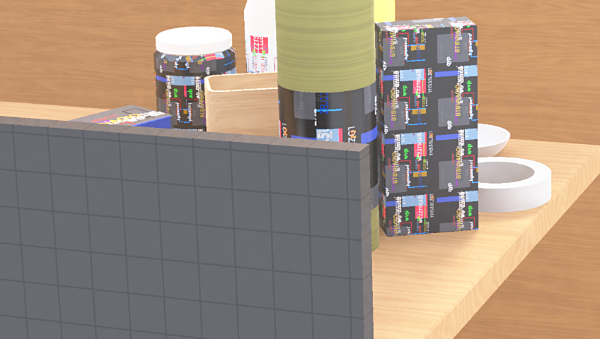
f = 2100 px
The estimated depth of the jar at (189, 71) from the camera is 224 cm.
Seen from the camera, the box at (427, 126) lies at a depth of 191 cm.
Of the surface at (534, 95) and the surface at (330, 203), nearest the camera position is the surface at (330, 203).
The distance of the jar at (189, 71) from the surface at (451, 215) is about 43 cm.
